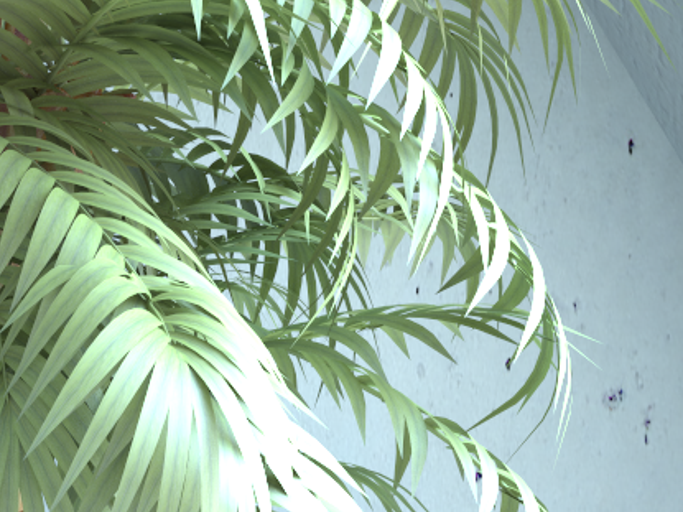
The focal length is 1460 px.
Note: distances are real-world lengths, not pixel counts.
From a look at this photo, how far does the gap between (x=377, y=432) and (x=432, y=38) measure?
1.06 metres

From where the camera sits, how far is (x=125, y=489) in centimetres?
51

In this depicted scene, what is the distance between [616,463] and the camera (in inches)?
85.2

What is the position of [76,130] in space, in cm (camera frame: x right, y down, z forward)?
(-14, -7, 77)

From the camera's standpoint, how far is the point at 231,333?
593 mm

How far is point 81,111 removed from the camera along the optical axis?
82 centimetres

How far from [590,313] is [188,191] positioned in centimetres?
119

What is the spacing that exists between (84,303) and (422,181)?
26cm

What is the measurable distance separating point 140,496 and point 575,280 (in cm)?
161

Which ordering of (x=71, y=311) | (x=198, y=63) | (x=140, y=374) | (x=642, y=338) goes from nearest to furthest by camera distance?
(x=140, y=374) → (x=71, y=311) → (x=198, y=63) → (x=642, y=338)

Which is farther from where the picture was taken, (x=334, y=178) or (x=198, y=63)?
(x=334, y=178)

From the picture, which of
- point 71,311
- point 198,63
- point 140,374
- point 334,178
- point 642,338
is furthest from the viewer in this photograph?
point 642,338

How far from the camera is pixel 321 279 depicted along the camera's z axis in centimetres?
105

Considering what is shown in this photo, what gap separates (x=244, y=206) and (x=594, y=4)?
1.20 meters

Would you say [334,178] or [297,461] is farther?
[334,178]

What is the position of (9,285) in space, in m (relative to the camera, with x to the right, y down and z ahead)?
(-0.15, 0.01, 0.64)

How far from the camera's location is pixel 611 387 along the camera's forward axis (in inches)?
85.1

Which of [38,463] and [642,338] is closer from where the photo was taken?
[38,463]

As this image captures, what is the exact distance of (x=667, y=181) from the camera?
219cm

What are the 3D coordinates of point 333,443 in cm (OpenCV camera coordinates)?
(-1, 26, 204)

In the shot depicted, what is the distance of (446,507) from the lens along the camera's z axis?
209 cm

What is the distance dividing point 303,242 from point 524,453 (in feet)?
3.82

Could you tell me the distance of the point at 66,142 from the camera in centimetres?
75
